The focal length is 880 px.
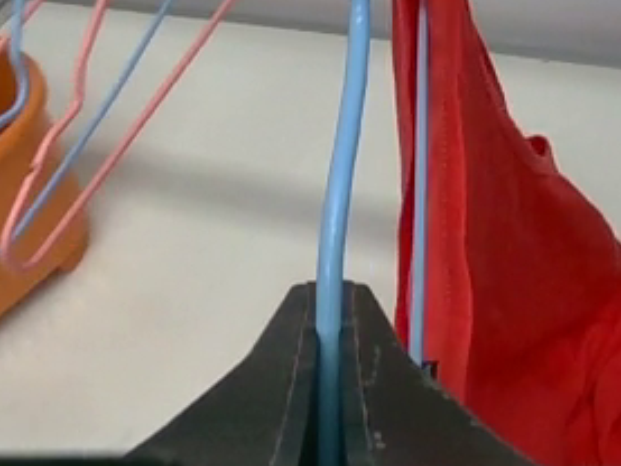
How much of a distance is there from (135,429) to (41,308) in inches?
6.02

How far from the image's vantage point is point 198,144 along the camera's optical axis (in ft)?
2.73

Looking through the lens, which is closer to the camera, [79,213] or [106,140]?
[79,213]

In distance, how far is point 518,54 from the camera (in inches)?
33.48

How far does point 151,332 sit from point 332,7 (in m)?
0.41

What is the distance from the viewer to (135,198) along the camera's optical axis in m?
0.80

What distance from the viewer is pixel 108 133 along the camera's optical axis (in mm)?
864

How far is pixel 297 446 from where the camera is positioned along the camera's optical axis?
3.24 inches

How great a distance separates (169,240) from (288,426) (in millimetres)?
679

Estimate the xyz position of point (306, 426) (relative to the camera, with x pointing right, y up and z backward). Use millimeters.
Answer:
(0, -20, -90)

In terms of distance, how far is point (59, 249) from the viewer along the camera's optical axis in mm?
722

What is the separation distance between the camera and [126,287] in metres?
0.73

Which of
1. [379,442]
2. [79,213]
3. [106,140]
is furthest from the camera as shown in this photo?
[106,140]

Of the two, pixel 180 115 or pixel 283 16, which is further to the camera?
pixel 283 16

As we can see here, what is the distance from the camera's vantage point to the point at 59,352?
0.70 m

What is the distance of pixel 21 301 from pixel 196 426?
27.22 inches

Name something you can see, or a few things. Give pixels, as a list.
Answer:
- blue hanger (350, 104)

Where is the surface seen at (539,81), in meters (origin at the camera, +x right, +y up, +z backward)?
(0.214, 0.141, -0.804)
